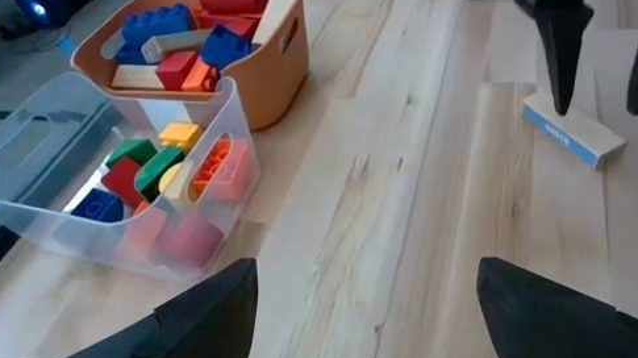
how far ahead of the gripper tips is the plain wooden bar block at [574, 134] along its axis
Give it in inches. 8.0
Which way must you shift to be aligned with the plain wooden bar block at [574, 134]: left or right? right
